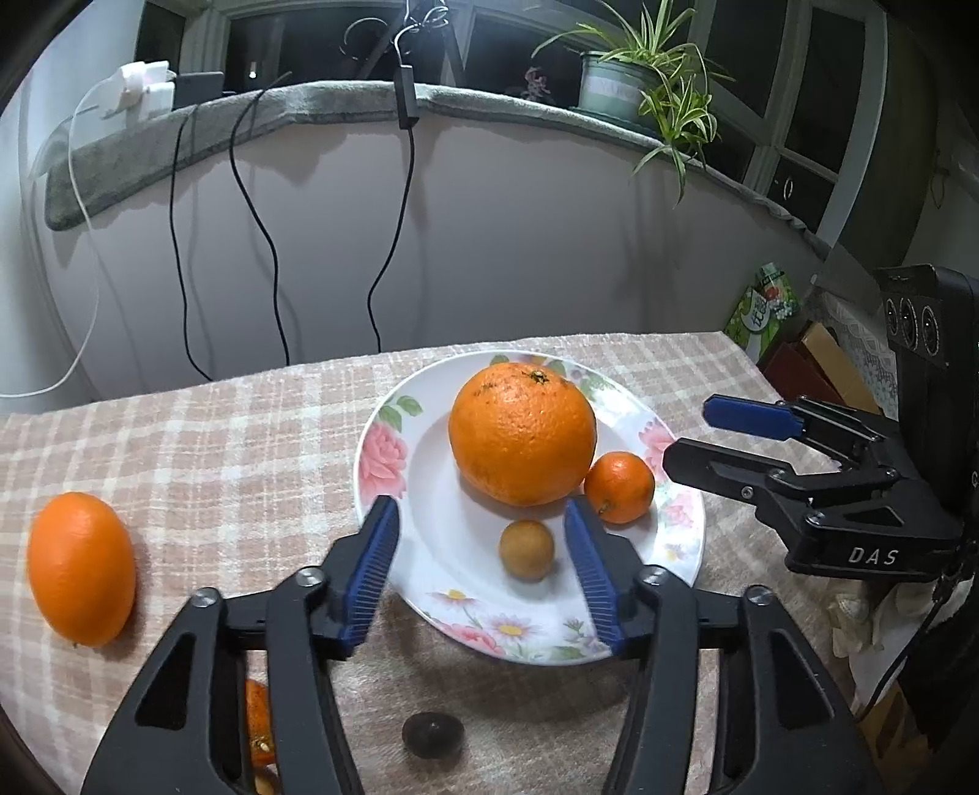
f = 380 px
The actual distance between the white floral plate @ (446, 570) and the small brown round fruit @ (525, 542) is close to 0.04 m.
